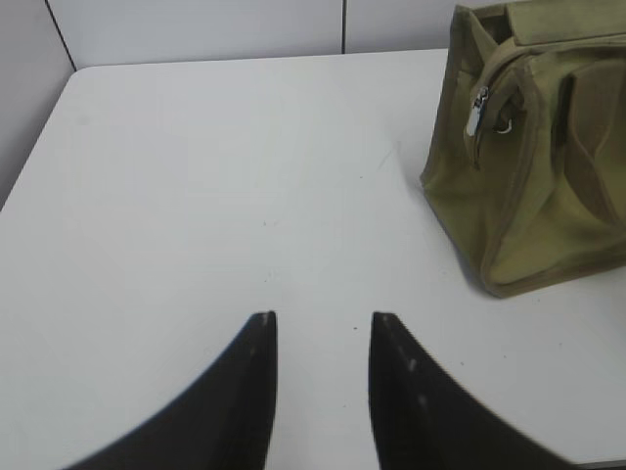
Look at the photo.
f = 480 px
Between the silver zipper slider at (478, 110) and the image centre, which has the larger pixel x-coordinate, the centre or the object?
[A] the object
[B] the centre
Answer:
[A] the object
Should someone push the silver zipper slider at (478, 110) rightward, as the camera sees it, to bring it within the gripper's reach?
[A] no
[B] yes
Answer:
[A] no
